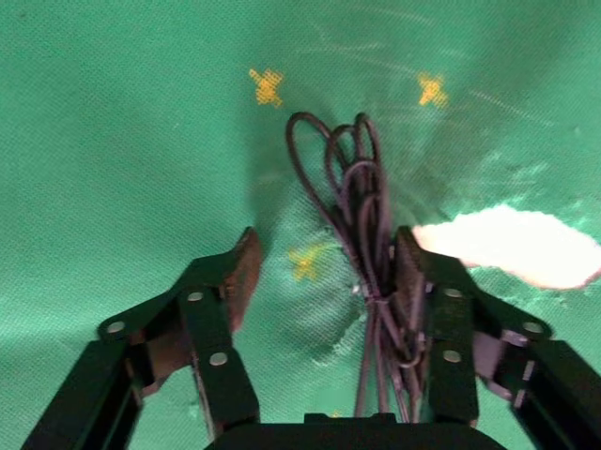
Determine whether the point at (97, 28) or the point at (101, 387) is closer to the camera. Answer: The point at (101, 387)
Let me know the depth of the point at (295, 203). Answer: 6.2 in
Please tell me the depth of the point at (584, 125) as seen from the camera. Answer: 6.5 in
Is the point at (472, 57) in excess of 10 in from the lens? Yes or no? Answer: No
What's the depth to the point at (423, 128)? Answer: 6.3 in
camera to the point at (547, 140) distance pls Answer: 6.5 in
